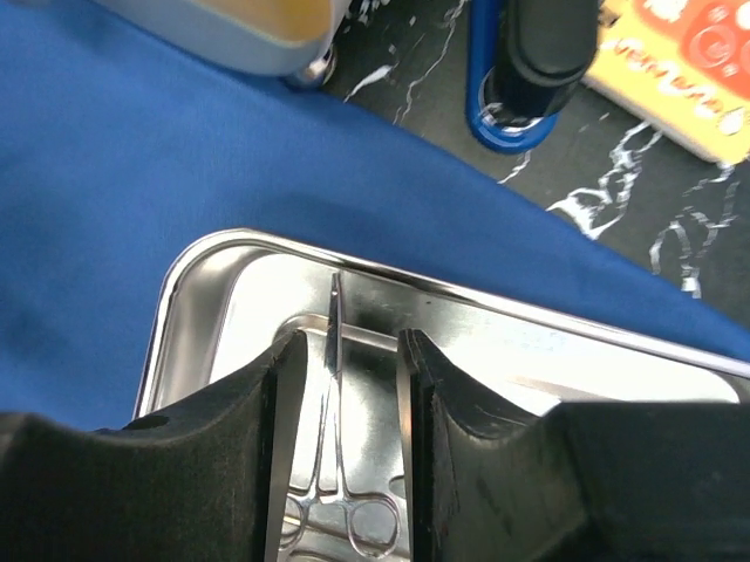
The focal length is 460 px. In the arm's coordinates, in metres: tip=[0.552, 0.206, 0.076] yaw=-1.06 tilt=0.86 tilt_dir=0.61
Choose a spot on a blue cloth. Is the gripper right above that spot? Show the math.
Blue cloth: pixel (138, 149)
Going straight down, the gripper lands at: (365, 321)
Gap right in the picture ≈ -0.098 m
Gap up in the picture ≈ 0.074 m
Picture right, in the arm's axes = (cos(yaw), sin(yaw)) = (cos(-1.06), sin(-1.06)) = (0.489, -0.872)
Picture up, in the arm's axes = (-sin(yaw), cos(yaw)) = (0.872, 0.489)
Move = gap right × picture right + gap up × picture up = -0.098 × (0.489, -0.872) + 0.074 × (0.872, 0.489) = (0.017, 0.122) m
New position = tip + move = (0.552, 0.206) + (0.017, 0.122) = (0.569, 0.328) m
Distance to move = √(0.017² + 0.122²) = 0.123 m
Lined up (within 0.02 m)? 0.123 ≥ 0.02, so no
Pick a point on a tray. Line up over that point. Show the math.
Tray: pixel (243, 287)
Going straight down, the gripper lands at: (365, 321)
Gap right in the picture ≈ -0.053 m
Gap up in the picture ≈ 0.015 m
Picture right, in the arm's axes = (cos(yaw), sin(yaw)) = (cos(-1.06), sin(-1.06)) = (0.489, -0.872)
Picture up, in the arm's axes = (-sin(yaw), cos(yaw)) = (0.872, 0.489)
Move = gap right × picture right + gap up × picture up = -0.053 × (0.489, -0.872) + 0.015 × (0.872, 0.489) = (-0.013, 0.054) m
New position = tip + move = (0.552, 0.206) + (-0.013, 0.054) = (0.539, 0.260) m
Distance to move = √((-0.013)² + 0.054²) = 0.056 m
Lined up to begin with (within 0.02 m)? 0.056 ≥ 0.02, so no
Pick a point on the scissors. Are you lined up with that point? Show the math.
Scissors: pixel (308, 497)
Going straight down, the gripper lands at: (365, 321)
Gap right in the picture ≈ -0.026 m
Gap up in the picture ≈ -0.079 m
Picture right, in the arm's axes = (cos(yaw), sin(yaw)) = (cos(-1.06), sin(-1.06)) = (0.489, -0.872)
Picture up, in the arm's axes = (-sin(yaw), cos(yaw)) = (0.872, 0.489)
Move = gap right × picture right + gap up × picture up = -0.026 × (0.489, -0.872) + (-0.079) × (0.872, 0.489) = (-0.082, -0.016) m
New position = tip + move = (0.552, 0.206) + (-0.082, -0.016) = (0.470, 0.190) m
Distance to move = √((-0.082)² + (-0.016)²) = 0.084 m
Lined up (within 0.02 m)? 0.084 ≥ 0.02, so no
